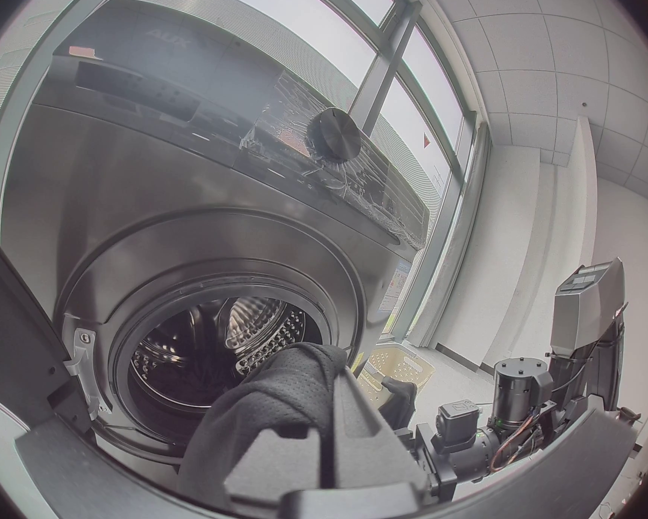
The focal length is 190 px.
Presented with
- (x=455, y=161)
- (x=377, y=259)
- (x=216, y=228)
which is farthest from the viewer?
(x=455, y=161)

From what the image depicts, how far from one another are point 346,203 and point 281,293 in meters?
0.13

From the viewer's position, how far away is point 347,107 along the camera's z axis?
3.018 feet

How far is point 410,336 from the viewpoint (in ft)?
6.37

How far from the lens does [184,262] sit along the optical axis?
15.0 cm

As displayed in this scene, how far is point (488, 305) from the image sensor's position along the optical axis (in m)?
1.69

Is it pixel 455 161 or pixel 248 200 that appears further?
pixel 455 161

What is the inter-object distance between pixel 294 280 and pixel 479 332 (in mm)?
2401

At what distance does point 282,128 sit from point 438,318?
231.4cm

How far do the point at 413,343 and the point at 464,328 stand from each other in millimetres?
616

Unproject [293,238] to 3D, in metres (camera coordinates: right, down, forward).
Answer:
(-0.033, -0.023, 0.206)

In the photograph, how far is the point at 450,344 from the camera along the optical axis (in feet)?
6.13

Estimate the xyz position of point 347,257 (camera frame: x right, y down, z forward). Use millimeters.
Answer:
(31, -2, 258)

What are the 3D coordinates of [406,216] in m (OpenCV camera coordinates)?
(0.139, -0.072, 0.308)

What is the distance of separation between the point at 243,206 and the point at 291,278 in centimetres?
10.1

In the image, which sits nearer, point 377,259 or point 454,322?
point 377,259

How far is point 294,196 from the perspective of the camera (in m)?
0.18

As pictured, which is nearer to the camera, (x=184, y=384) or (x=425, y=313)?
(x=184, y=384)

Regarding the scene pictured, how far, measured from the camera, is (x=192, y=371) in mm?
351

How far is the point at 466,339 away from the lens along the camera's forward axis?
1.77 metres

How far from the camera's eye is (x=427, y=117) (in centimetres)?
125.6

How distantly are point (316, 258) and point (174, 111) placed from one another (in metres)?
0.20

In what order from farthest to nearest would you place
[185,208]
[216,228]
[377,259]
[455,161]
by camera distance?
[455,161], [377,259], [216,228], [185,208]
